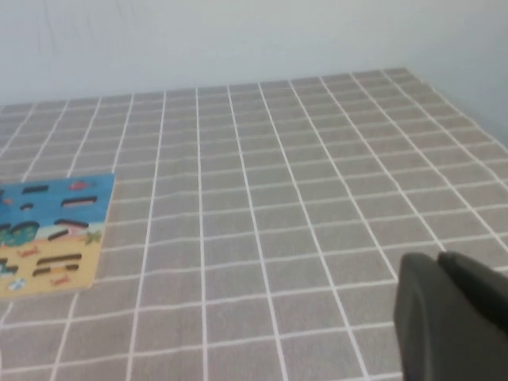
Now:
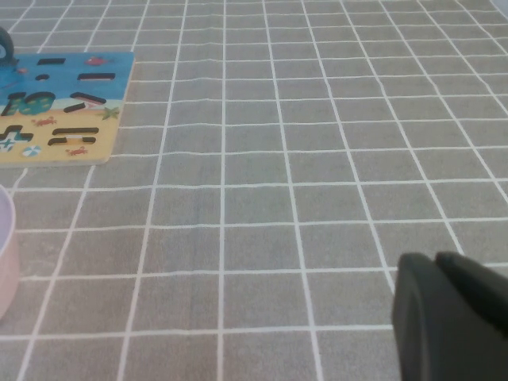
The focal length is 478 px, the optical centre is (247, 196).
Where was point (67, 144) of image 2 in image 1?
[51, 274]
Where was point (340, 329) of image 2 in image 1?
out of view
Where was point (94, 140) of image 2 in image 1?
[77, 266]
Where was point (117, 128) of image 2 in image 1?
[100, 251]
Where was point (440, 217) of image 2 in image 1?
hidden
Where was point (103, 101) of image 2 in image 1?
[86, 225]
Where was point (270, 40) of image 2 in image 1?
[241, 149]
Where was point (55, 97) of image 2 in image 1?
[40, 225]
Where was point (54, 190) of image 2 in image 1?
[39, 323]
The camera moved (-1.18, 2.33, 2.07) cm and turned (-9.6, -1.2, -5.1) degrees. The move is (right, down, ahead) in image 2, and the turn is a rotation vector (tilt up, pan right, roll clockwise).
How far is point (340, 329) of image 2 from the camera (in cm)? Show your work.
Same point in image 1: out of view, so can't triangulate
Depth by eye ~ 25.4 cm
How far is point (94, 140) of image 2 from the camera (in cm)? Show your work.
Same point in image 1: (77, 266)
Lens distortion: small
Corrected for the turn = (77, 266) rotated by (9.6, 1.2, 5.1) degrees = (88, 171)
Disparity in y = 171 - 140 = 31 px
Pixels from centre = 171 - 196 = -25 px
Depth = (focal length * move down - pixels from centre * move ahead) / disparity = (478 * 2.33 - (-25) * 2.07) / 31 = (1113.74 - (-51.75)) / 31 = 1165.49 / 31 = 37.6 cm
